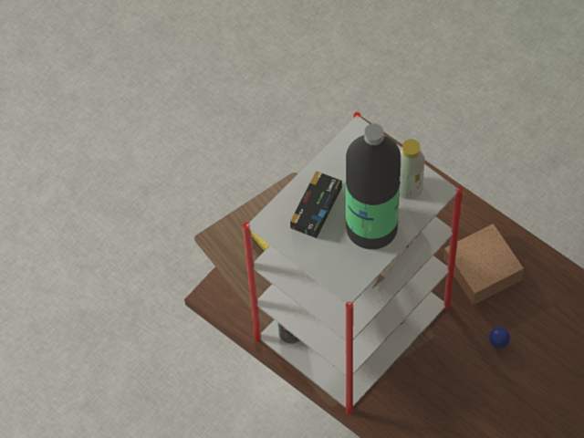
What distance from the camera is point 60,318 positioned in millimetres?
4278

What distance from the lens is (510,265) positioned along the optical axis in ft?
11.705

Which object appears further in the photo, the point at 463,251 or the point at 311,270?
the point at 463,251

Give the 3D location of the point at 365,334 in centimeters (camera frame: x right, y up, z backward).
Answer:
(13.4, -21.0, -339.2)

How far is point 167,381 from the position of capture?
13.767ft

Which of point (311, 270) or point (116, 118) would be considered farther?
point (116, 118)

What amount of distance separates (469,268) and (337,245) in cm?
50.3

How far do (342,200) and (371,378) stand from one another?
47.2 cm

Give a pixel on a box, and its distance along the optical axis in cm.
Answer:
(316, 204), 314.9 cm

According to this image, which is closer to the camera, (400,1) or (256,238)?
(256,238)

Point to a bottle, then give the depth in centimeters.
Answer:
(411, 170), 309.4 centimeters

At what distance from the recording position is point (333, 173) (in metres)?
3.208

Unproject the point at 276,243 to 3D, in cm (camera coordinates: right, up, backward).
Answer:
(-2.5, -4.1, -314.7)

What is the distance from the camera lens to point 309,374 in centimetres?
352.0

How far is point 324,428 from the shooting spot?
13.559ft

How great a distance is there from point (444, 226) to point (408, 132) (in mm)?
1187

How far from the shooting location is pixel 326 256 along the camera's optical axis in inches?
123.32

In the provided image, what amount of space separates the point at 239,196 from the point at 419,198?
1284 mm

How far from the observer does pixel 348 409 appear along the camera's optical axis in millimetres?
3466
